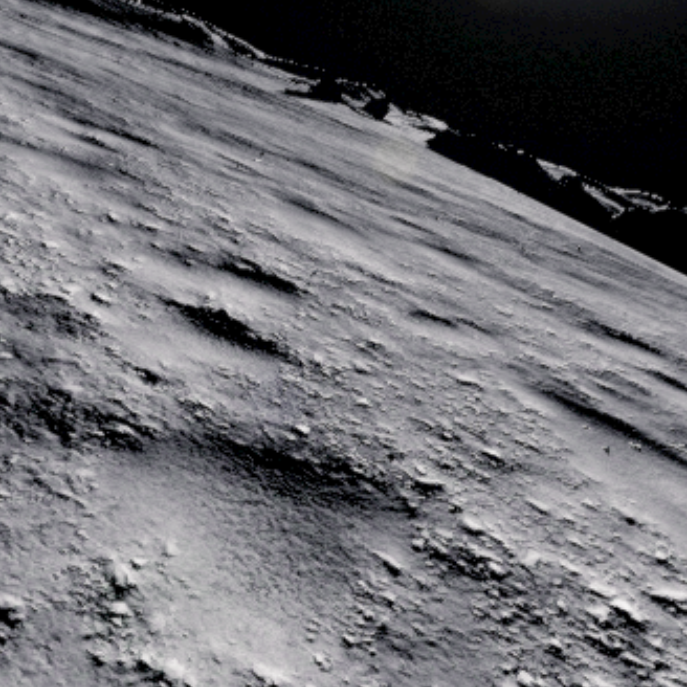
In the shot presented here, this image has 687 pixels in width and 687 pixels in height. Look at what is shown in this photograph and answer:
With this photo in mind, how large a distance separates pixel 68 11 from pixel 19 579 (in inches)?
1504

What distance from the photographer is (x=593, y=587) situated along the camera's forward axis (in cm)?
243

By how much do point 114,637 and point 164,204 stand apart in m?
4.13

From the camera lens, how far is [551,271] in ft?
30.2

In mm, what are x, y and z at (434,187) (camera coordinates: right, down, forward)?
(2101, -3645, 15100)

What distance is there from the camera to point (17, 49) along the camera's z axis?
1185 cm

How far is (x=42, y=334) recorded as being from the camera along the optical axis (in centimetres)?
264

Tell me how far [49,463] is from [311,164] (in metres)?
9.80

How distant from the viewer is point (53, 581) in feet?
5.34

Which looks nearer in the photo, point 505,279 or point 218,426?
point 218,426

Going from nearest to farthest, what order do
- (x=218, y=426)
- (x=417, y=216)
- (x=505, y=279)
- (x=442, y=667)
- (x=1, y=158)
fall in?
(x=442, y=667) → (x=218, y=426) → (x=1, y=158) → (x=505, y=279) → (x=417, y=216)

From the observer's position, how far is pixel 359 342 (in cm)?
387

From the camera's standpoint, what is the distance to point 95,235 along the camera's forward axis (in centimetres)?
392

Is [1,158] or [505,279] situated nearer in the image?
[1,158]

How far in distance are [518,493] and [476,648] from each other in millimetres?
1020

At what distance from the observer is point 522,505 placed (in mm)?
2789

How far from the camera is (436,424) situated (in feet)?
10.6

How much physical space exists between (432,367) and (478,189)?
15.7 meters

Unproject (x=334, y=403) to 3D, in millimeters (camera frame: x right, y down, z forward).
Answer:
(-41, 247, 3024)

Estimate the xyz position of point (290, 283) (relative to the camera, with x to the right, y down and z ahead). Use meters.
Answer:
(-0.35, -0.42, 4.44)

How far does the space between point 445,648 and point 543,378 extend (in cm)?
290

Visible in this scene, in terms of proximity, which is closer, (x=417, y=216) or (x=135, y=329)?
(x=135, y=329)

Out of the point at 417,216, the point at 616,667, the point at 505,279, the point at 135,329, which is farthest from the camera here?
the point at 417,216
